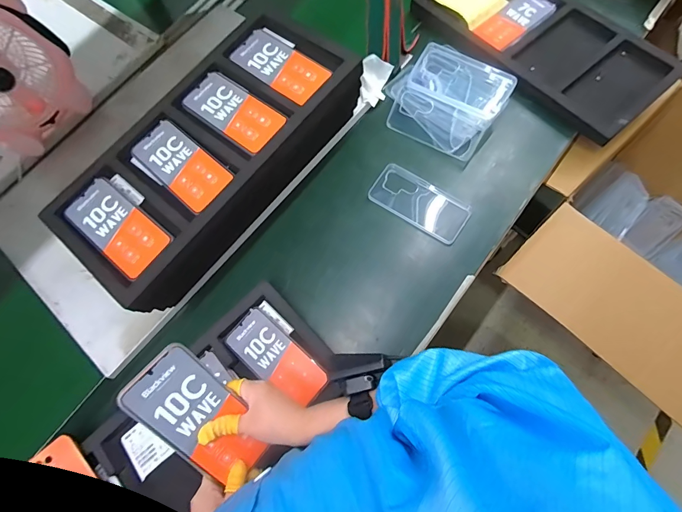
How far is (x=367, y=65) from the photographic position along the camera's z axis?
0.70m

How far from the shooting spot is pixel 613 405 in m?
1.17

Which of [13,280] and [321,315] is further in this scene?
[13,280]

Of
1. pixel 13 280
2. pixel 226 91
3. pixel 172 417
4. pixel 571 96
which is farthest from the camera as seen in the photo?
pixel 13 280

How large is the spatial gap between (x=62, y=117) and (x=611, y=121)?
1062 mm

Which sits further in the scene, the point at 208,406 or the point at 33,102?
the point at 33,102

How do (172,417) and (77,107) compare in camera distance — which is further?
(77,107)

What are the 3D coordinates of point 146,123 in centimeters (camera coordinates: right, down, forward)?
(-29.9, -20.3, 57.4)

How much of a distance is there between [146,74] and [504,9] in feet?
2.52

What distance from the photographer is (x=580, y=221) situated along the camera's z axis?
26.72 inches

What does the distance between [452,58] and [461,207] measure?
10.79 inches

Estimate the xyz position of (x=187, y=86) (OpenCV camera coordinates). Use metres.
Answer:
(-0.242, -0.268, 0.589)

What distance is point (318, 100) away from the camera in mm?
548

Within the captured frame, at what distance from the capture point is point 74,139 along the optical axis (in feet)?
2.62

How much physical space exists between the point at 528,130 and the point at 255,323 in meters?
0.59

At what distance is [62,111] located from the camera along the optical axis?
77.8 centimetres

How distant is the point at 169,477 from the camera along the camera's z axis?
560mm

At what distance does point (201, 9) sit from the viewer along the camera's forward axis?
2.894 feet

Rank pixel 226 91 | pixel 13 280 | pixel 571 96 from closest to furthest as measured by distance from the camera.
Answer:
pixel 226 91, pixel 571 96, pixel 13 280

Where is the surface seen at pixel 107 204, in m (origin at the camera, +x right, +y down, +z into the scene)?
(-0.335, -0.074, 0.535)

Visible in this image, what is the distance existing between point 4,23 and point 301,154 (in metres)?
0.57

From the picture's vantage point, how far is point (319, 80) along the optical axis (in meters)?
0.56

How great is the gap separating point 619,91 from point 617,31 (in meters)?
0.13
